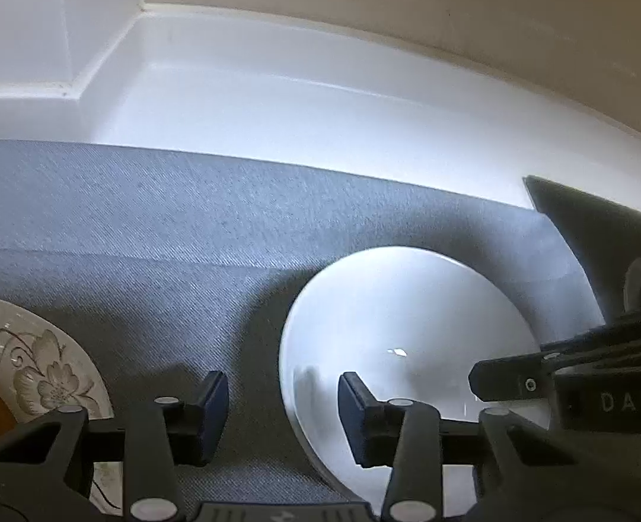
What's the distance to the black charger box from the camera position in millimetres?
Black charger box not visible

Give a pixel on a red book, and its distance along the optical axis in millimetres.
Red book not visible

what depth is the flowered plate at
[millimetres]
Approx. 157 millimeters

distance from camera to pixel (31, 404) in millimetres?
Approx. 151 millimeters

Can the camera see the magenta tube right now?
No

